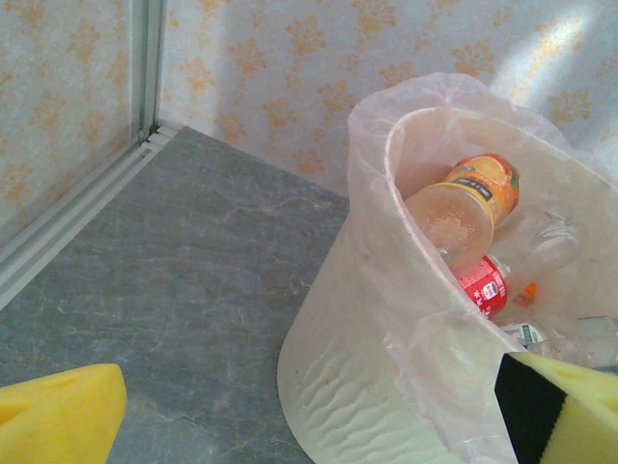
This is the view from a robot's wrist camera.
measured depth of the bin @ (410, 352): 19 cm.
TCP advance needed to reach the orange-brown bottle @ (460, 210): 17 cm.
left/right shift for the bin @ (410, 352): 5 cm right.
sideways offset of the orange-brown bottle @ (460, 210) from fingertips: 10 cm right.
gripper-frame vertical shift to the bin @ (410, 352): 6 cm down.
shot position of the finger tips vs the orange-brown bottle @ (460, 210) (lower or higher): Lower.
